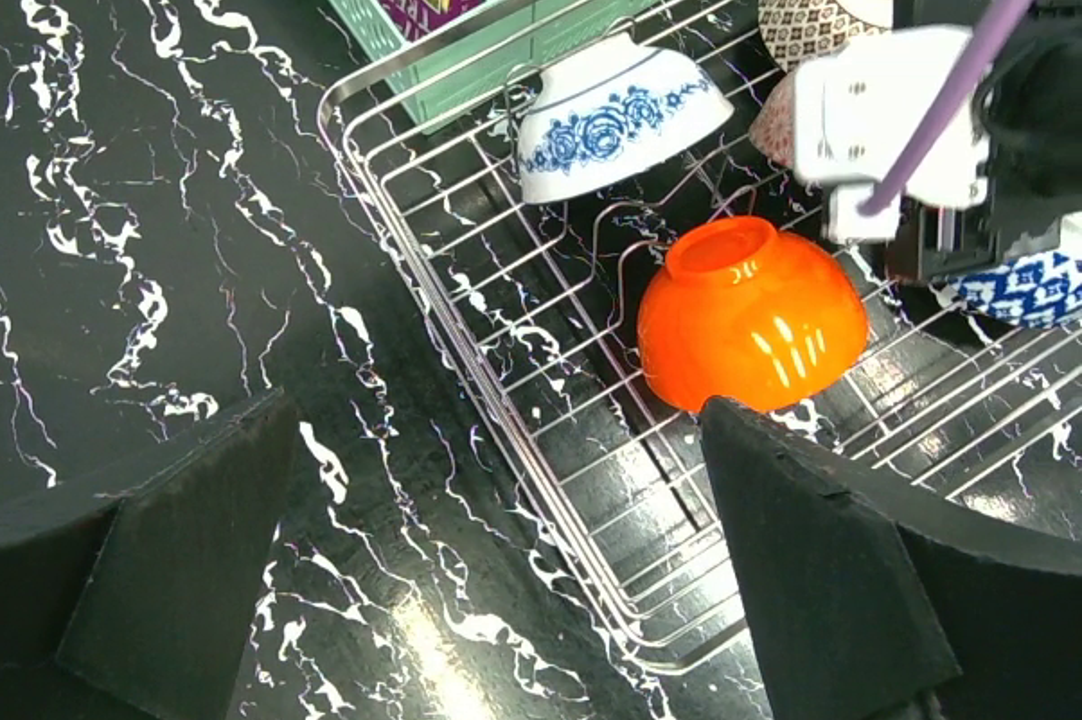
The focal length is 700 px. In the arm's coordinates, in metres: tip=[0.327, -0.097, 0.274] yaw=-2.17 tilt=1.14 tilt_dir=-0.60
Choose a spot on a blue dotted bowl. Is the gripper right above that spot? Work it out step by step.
Blue dotted bowl: pixel (1032, 288)
Spot straight below the gripper: (506, 475)
Offset right in the image ≈ 0.274 m
Offset up in the image ≈ 0.092 m
Image right, in the arm's axes = (cos(yaw), sin(yaw)) = (cos(-2.17), sin(-2.17)) = (-0.564, -0.826)
Image up, in the arm's axes = (-sin(yaw), cos(yaw)) = (0.826, -0.564)
Move = offset right × image right + offset up × image up = 0.274 × (-0.564, -0.826) + 0.092 × (0.826, -0.564) = (-0.079, -0.278) m
Target = tip + move = (0.327, -0.097) + (-0.079, -0.278) = (0.248, -0.375) m
Length of the move = √((-0.079)² + (-0.278)²) = 0.289 m
Lined up (within 0.02 m)? 0.289 ≥ 0.02, so no
